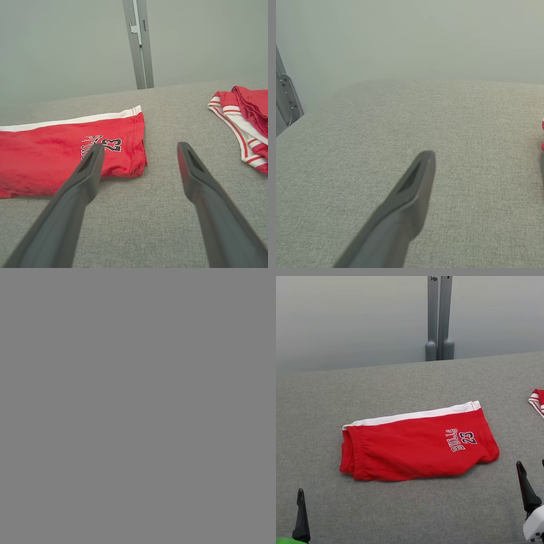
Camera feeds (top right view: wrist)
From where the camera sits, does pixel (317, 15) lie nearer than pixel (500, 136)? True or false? false
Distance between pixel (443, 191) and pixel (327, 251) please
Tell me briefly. About 107 mm.
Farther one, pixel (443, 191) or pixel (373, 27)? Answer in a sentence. That's pixel (373, 27).
